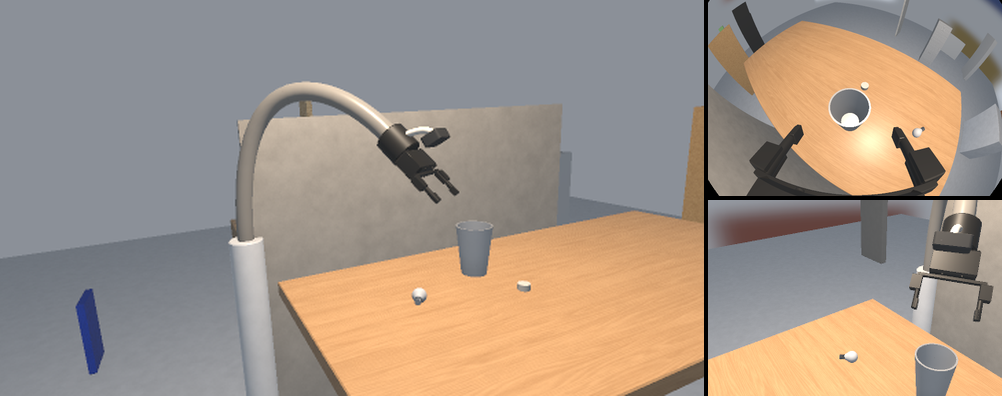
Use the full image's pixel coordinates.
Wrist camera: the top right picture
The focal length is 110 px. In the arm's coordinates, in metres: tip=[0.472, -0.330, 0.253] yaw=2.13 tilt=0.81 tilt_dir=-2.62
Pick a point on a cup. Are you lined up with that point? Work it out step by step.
Cup: pixel (849, 108)
Spot straight below the gripper: (848, 142)
Offset right in the picture ≈ 0.000 m
Offset up in the picture ≈ 0.079 m
Picture right, in the arm's axes = (cos(yaw), sin(yaw)) = (cos(2.13), sin(2.13)) = (-0.531, 0.848)
Picture up, in the arm's axes = (-sin(yaw), cos(yaw)) = (-0.848, -0.531)
Move = offset right * picture right + offset up * picture up = 0.000 * (-0.531, 0.848) + 0.079 * (-0.848, -0.531) = (-0.067, -0.042) m
New position = tip + move = (0.472, -0.330) + (-0.067, -0.042) = (0.405, -0.372) m
Length of the move = sqrt((-0.067)^2 + (-0.042)^2) = 0.079 m
Lined up (within 0.02 m)? 0.079 >= 0.02, so no
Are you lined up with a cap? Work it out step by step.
Cap: pixel (864, 86)
Spot straight below the gripper: (848, 142)
Offset right in the picture ≈ 0.041 m
Offset up in the picture ≈ 0.155 m
Picture right, in the arm's axes = (cos(yaw), sin(yaw)) = (cos(2.13), sin(2.13)) = (-0.531, 0.848)
Picture up, in the arm's axes = (-sin(yaw), cos(yaw)) = (-0.848, -0.531)
Move = offset right * picture right + offset up * picture up = 0.041 * (-0.531, 0.848) + 0.155 * (-0.848, -0.531) = (-0.153, -0.048) m
New position = tip + move = (0.472, -0.330) + (-0.153, -0.048) = (0.319, -0.378) m
Length of the move = sqrt((-0.153)^2 + (-0.048)^2) = 0.160 m
Lined up (within 0.02 m)? 0.160 >= 0.02, so no
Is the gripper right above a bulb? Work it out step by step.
Bulb: pixel (918, 131)
Spot straight below the gripper: (848, 142)
Offset right in the picture ≈ 0.174 m
Offset up in the picture ≈ 0.014 m
Picture right, in the arm's axes = (cos(yaw), sin(yaw)) = (cos(2.13), sin(2.13)) = (-0.531, 0.848)
Picture up, in the arm's axes = (-sin(yaw), cos(yaw)) = (-0.848, -0.531)
Move = offset right * picture right + offset up * picture up = 0.174 * (-0.531, 0.848) + 0.014 * (-0.848, -0.531) = (-0.104, 0.140) m
New position = tip + move = (0.472, -0.330) + (-0.104, 0.140) = (0.368, -0.190) m
Length of the move = sqrt((-0.104)^2 + 0.140^2) = 0.174 m
Lined up (within 0.02 m)? 0.174 >= 0.02, so no
